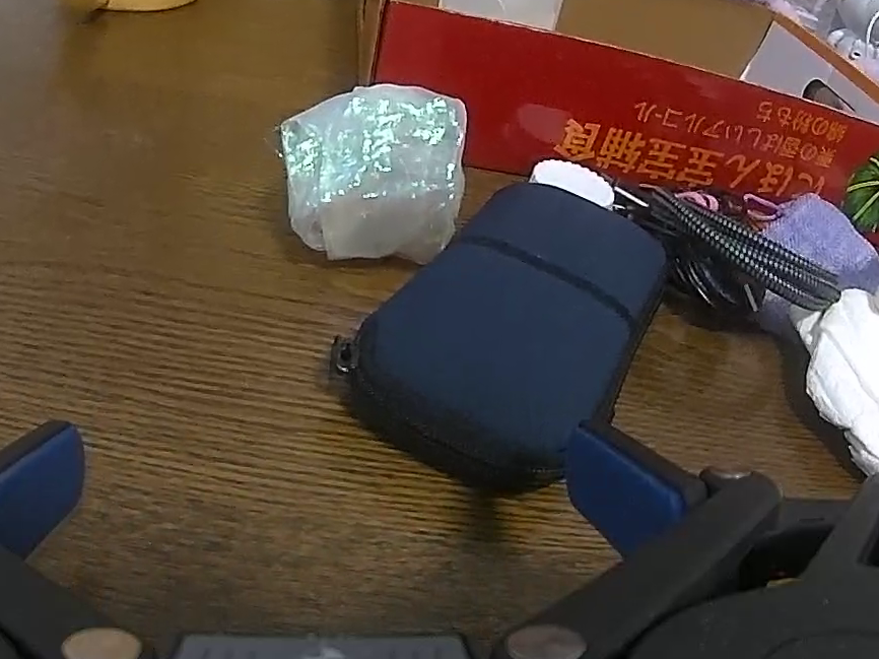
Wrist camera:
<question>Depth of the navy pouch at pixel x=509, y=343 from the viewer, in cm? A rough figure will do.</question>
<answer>20</answer>
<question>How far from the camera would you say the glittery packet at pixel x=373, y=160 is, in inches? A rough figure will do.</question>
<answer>9</answer>
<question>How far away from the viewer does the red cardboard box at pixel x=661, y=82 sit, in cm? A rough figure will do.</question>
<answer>31</answer>
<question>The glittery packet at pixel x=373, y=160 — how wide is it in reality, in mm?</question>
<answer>57</answer>
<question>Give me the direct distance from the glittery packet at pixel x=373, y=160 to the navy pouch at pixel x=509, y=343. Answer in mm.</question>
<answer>72</answer>
